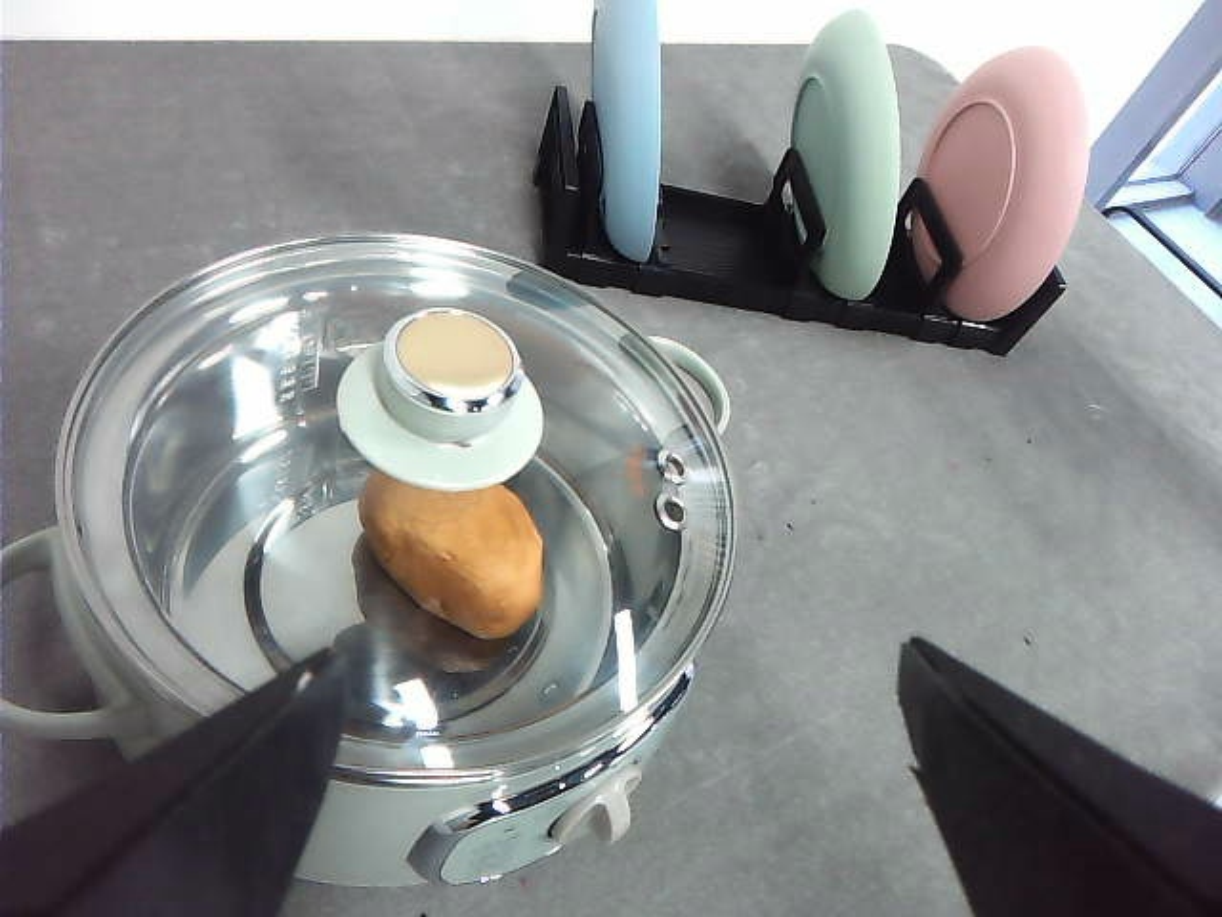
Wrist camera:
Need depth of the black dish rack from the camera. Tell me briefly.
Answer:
I'd estimate 704mm.
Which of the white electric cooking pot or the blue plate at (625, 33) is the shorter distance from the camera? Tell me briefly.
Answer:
The white electric cooking pot is nearer.
